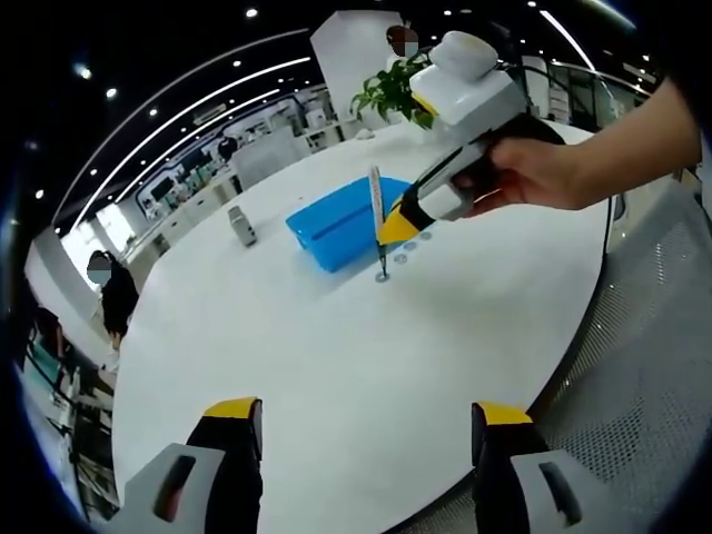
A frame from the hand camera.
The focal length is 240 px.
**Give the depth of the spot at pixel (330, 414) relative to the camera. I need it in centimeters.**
approx. 17.7 cm

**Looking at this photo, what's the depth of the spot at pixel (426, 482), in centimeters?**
approx. 12.1 cm

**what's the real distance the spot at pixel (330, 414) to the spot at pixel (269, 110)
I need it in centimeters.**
approx. 565.2 cm

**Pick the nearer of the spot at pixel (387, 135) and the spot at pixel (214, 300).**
the spot at pixel (214, 300)

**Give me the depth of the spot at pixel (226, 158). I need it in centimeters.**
approx. 371.5 cm

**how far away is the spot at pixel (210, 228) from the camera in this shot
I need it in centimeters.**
approx. 66.8 cm

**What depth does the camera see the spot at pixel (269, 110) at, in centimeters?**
approx. 364.3 cm

